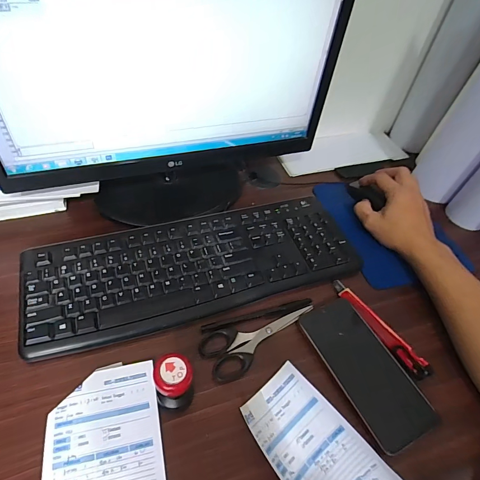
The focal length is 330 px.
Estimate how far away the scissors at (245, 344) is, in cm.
38.7
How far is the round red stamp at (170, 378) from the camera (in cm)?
31.6
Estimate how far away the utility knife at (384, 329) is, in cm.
40.4
